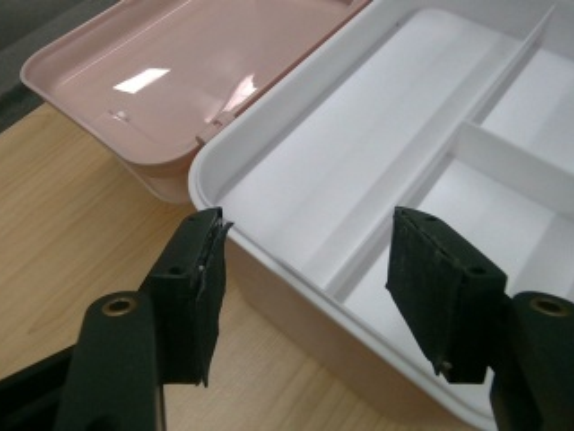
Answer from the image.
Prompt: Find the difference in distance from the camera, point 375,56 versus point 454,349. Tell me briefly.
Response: Estimated 166 millimeters.

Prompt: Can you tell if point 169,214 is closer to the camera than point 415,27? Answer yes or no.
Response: no

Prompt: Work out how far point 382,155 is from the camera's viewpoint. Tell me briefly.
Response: It's roughly 206 millimeters from the lens.

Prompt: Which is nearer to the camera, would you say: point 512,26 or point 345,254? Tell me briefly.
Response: I'd say point 345,254.

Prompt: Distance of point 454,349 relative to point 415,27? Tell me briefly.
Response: It comes to 236 millimeters.

